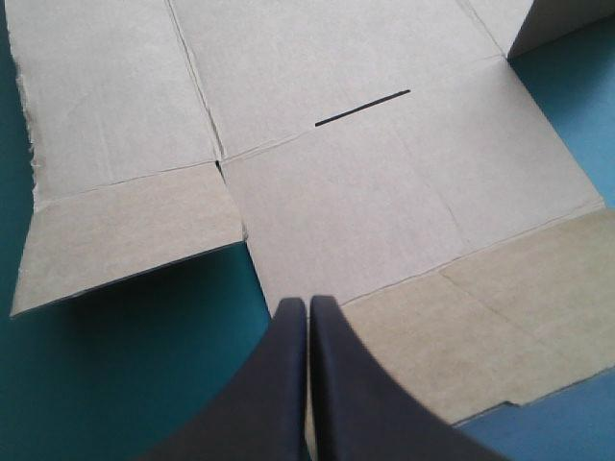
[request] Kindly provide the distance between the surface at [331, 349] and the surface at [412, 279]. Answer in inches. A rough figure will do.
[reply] 6 in
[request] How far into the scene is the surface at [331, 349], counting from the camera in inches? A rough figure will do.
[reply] 4 in
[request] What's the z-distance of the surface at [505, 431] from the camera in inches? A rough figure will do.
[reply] 8 in
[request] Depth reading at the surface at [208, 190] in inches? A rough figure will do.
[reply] 10 in
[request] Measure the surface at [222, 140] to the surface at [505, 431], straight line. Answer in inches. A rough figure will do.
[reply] 8 in
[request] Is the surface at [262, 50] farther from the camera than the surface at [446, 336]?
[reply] yep
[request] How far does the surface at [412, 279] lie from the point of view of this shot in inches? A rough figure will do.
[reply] 9 in
